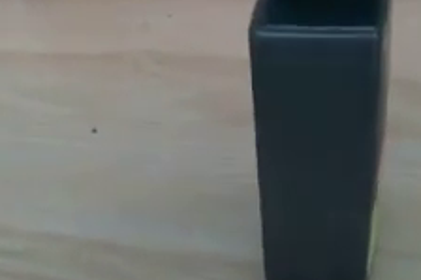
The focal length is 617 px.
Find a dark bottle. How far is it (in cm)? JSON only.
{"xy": [322, 111], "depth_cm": 16.5}
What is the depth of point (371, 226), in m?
0.190
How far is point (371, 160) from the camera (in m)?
0.173
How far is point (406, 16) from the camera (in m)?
0.361
